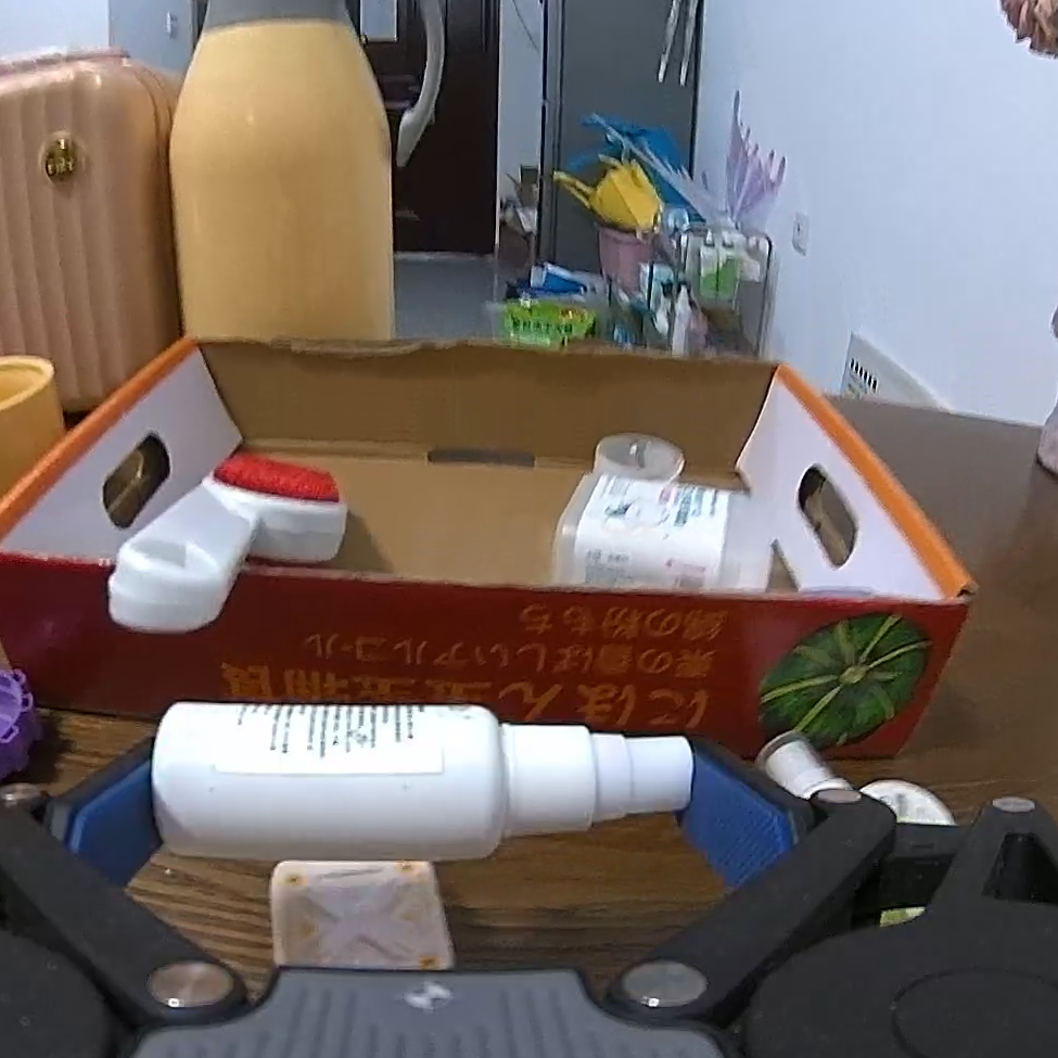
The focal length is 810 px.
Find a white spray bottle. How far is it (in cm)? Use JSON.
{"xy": [386, 795], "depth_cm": 11.8}
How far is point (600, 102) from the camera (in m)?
2.541
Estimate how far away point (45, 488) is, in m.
0.281
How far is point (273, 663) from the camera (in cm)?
24.6
